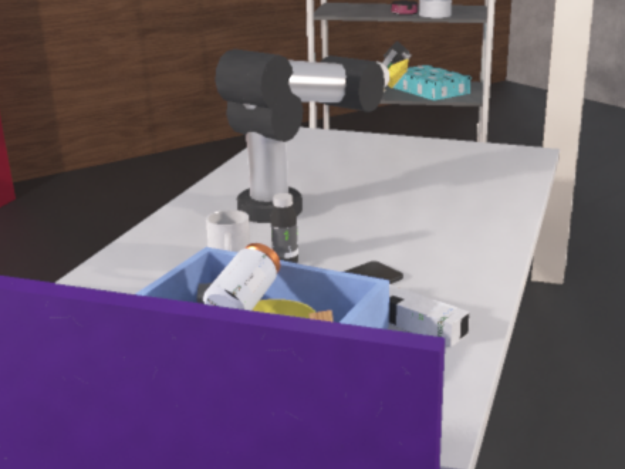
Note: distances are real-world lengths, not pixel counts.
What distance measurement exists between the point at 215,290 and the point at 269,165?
0.493 m

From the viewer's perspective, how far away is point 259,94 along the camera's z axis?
147.8 cm

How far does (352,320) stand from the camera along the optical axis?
108.7 centimetres

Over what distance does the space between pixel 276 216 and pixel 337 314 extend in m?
0.234

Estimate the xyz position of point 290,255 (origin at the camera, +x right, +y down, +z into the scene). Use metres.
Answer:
(-0.036, 0.034, 1.413)

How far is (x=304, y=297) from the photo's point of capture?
4.096 ft

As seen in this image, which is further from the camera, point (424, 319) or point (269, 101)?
point (269, 101)

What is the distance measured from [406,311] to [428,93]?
67.11 inches

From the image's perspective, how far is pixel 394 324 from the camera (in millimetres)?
1217

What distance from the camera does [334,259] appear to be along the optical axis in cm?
143.8

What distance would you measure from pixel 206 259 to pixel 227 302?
0.611 feet

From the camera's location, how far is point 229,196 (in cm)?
173.1

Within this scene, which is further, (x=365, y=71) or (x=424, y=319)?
(x=365, y=71)

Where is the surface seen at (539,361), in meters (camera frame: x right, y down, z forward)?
(0.616, 0.346, 2.268)

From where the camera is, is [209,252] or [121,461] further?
[209,252]

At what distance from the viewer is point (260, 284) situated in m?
1.158

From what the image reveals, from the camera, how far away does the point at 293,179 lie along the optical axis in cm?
181.9
